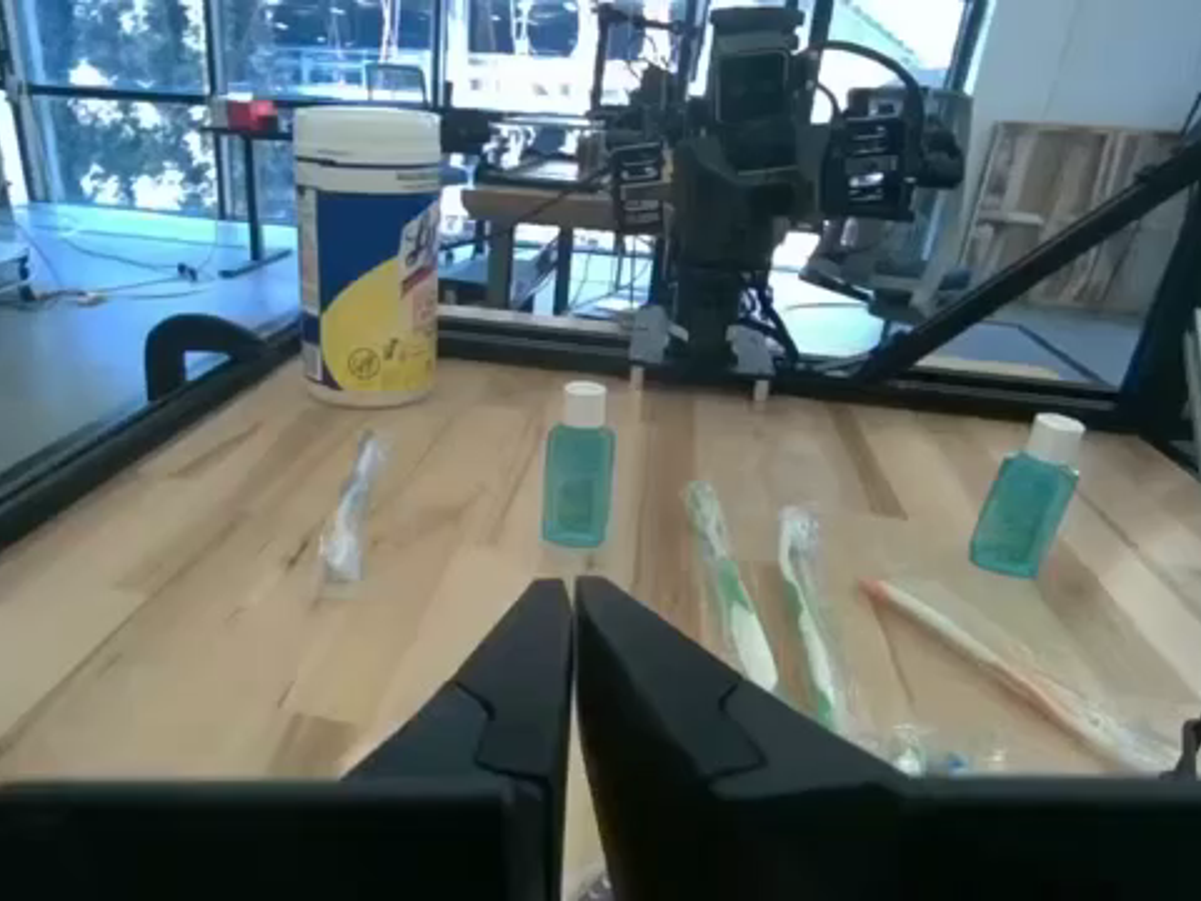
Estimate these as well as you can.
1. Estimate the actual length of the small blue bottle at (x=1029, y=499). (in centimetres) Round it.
approximately 9 centimetres
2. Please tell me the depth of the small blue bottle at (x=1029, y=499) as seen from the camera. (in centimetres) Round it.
approximately 43 centimetres
